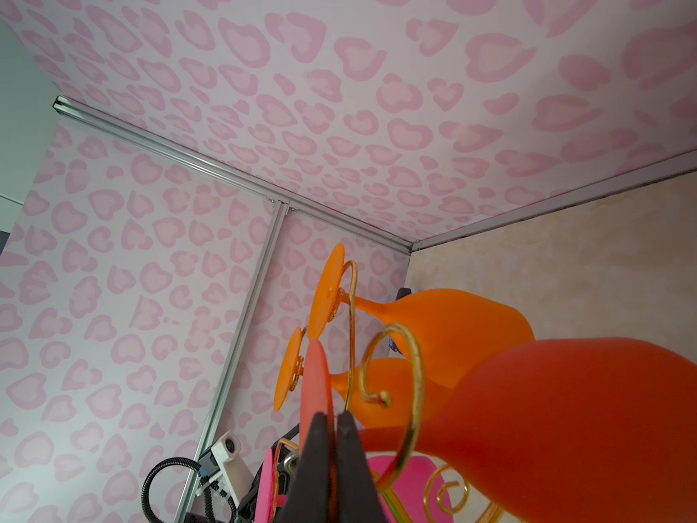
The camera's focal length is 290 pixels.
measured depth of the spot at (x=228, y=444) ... 0.41 m
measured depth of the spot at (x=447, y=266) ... 0.68 m
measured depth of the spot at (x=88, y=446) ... 0.62 m
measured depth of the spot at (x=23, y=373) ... 0.59 m
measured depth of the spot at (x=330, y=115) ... 0.48 m
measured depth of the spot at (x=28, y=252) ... 0.62 m
